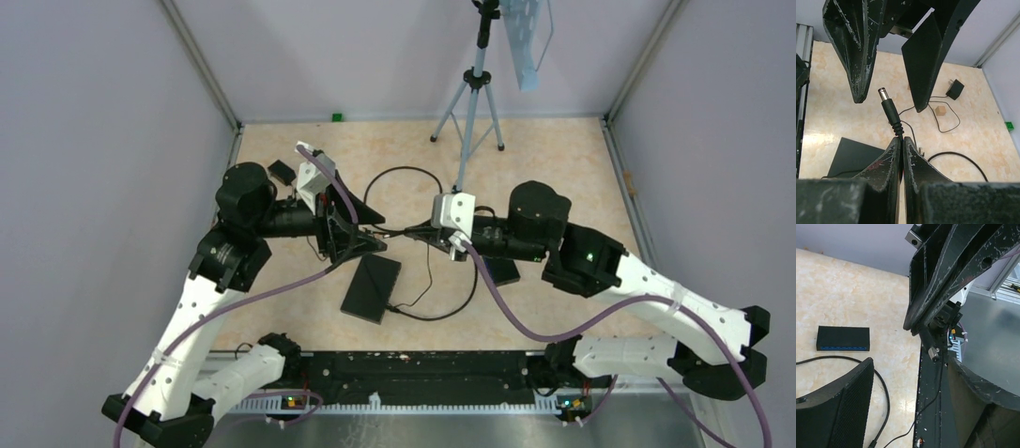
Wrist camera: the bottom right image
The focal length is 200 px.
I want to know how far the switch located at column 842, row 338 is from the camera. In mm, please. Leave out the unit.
555

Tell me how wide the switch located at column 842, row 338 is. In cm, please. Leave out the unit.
7.0

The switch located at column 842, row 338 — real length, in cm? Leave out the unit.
13.7

